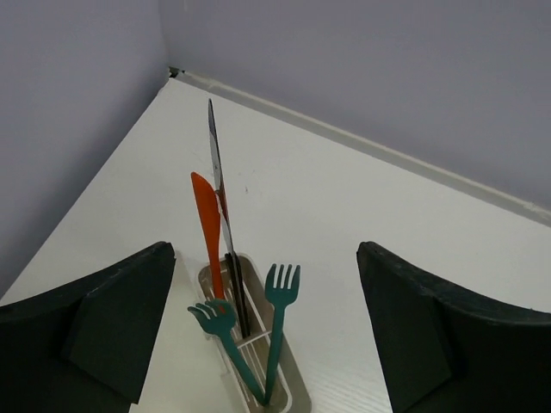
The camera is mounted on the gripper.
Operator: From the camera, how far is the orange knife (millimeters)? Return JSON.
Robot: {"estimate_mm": 221}
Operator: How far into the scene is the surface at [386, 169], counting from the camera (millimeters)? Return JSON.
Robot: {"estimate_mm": 505}
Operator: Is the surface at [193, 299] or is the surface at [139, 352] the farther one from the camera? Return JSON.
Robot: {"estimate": "surface at [193, 299]"}
